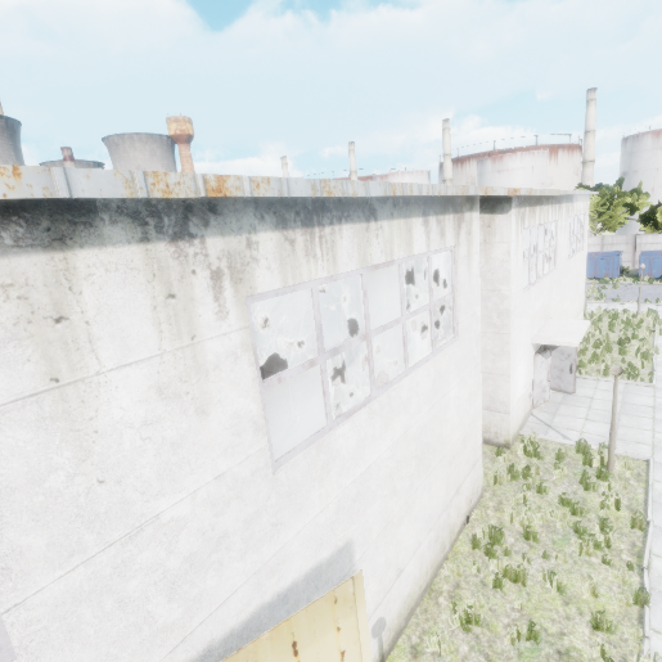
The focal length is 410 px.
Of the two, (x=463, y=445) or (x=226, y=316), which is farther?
(x=463, y=445)

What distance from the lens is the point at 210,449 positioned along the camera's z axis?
4.11 metres

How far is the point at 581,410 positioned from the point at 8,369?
17.0 meters

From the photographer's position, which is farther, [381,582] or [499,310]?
[499,310]

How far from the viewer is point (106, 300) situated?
10.7 feet

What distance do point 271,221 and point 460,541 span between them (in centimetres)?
899

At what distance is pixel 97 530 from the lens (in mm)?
3367

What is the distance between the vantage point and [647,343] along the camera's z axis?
20252 millimetres

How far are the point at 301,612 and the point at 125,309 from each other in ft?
11.0

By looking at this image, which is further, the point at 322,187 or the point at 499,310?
the point at 499,310

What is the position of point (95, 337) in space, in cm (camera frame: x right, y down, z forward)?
(-176, 5, 324)

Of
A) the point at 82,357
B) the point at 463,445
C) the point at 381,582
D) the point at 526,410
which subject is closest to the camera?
the point at 82,357

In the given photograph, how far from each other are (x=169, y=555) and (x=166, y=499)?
1.78 feet

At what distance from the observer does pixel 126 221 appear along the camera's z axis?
3.34 m

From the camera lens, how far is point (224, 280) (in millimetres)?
4077

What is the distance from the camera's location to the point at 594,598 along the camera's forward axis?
7.88 meters

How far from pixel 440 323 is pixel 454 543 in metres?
5.32

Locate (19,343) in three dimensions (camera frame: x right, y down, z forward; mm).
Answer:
(-2051, 82, 2886)

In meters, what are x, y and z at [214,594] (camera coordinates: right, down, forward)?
(-1.17, 2.67, 4.30)

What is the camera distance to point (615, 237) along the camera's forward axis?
42582mm

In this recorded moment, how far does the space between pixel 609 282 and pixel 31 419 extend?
4426 centimetres

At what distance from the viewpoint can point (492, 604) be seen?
808 cm

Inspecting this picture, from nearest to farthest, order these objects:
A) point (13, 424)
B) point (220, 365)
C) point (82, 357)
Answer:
1. point (13, 424)
2. point (82, 357)
3. point (220, 365)
